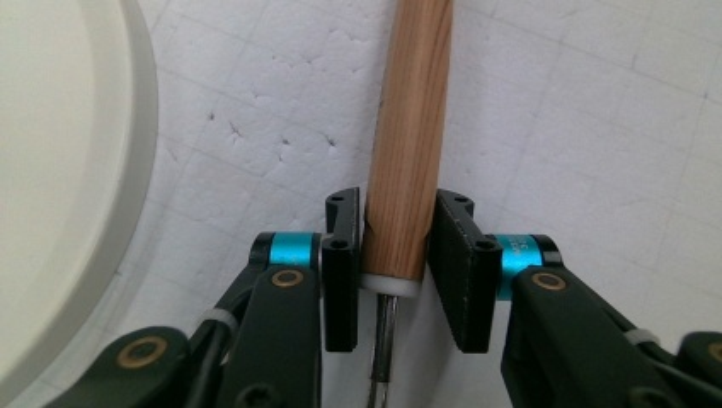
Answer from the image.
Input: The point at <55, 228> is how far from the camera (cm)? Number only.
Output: 10.0
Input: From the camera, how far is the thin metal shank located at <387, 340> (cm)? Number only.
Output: 8.5
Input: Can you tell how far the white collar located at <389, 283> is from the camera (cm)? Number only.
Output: 8.3
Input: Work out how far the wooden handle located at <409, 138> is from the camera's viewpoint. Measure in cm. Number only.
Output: 8.5
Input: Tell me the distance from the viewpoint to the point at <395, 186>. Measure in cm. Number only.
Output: 8.4
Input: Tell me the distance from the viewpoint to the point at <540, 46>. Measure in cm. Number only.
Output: 11.9
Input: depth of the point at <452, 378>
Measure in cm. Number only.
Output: 10.4
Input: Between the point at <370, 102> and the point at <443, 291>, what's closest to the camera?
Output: point at <443, 291>
